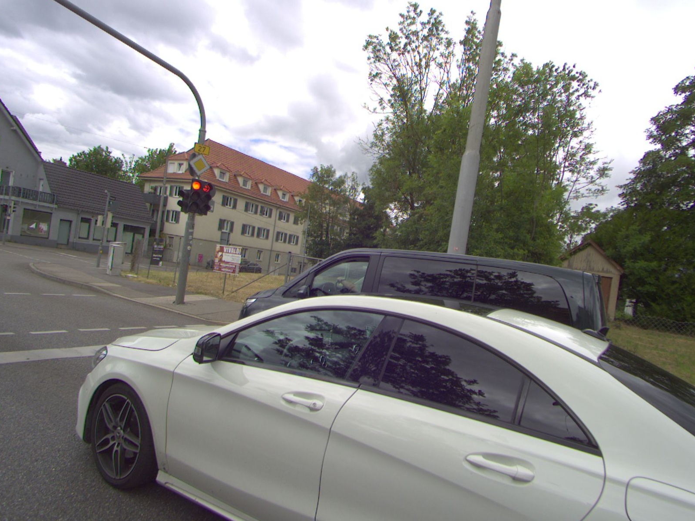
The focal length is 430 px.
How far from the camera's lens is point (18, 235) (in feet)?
114

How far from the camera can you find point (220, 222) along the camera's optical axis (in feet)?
171

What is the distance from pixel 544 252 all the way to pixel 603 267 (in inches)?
486

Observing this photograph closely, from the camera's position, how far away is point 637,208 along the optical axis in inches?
879

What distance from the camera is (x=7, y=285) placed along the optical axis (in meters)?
11.2

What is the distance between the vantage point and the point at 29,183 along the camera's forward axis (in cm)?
3875

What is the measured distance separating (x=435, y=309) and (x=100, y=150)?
187ft

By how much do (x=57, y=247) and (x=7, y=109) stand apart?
37.8 feet

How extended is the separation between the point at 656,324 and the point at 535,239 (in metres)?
12.2

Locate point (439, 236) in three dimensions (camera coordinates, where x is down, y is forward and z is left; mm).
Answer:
(-588, 11124, -2382)

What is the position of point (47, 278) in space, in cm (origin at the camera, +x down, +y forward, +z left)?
(58, 1401, 973)

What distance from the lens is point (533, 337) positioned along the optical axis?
189 cm

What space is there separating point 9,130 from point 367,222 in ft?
107

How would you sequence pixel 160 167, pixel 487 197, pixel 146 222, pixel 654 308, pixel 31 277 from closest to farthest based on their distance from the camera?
1. pixel 487 197
2. pixel 31 277
3. pixel 654 308
4. pixel 146 222
5. pixel 160 167

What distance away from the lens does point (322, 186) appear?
44.7 m

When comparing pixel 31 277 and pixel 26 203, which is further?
pixel 26 203

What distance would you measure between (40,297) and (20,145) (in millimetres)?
36777

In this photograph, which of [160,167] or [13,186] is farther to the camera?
[160,167]

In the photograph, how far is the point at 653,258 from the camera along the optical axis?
65.9 ft

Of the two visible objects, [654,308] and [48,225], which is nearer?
[654,308]

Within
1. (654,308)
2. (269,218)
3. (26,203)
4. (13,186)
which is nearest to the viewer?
(654,308)

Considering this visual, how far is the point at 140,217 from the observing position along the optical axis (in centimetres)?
4380

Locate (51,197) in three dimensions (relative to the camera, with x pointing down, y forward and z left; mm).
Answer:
(-5052, 36450, 24811)
